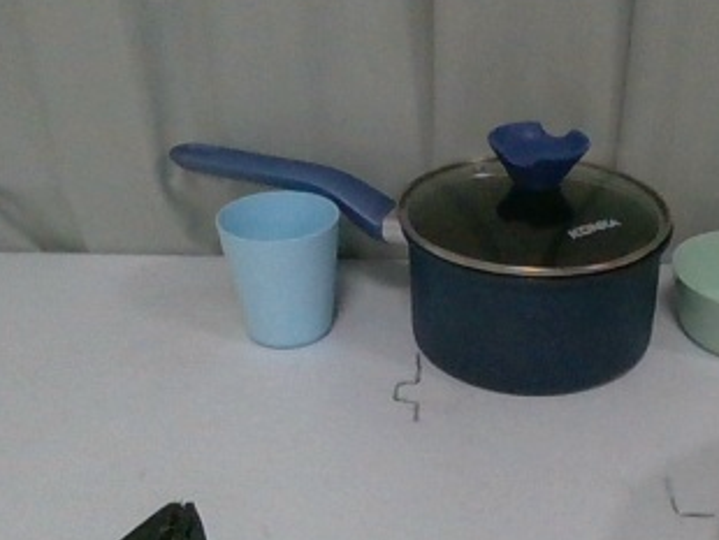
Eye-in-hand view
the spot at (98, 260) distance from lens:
0.752m
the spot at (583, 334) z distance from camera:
0.526m
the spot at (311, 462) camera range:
0.511m
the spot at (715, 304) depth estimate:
0.563m
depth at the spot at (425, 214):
0.566m
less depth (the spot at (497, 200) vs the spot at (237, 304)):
the spot at (497, 200)
